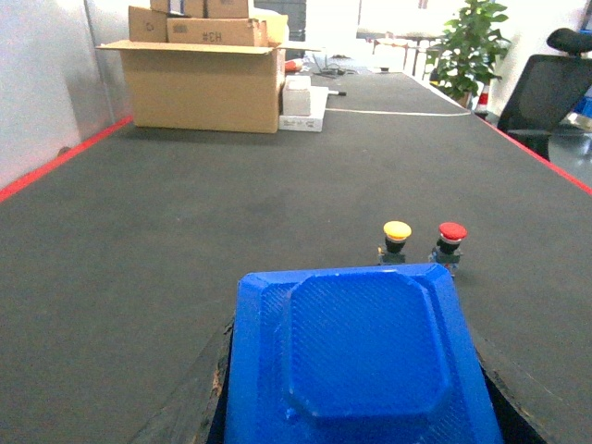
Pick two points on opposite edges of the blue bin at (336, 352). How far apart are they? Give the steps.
Physical span ≈ 4.7 cm
Edges: (230, 352), (475, 352)
Span in pixels = 475 − 230 = 245 px
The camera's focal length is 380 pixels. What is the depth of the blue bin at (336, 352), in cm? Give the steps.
Depth = focal length × physical span ÷ span in pixels = 380 × 4.7 ÷ 245 = 7.3 cm
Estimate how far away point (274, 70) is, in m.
1.07
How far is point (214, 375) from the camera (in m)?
0.07
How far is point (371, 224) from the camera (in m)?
0.70
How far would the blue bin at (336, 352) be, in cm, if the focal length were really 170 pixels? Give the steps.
Depth = focal length × physical span ÷ span in pixels = 170 × 4.7 ÷ 245 = 3.3 cm
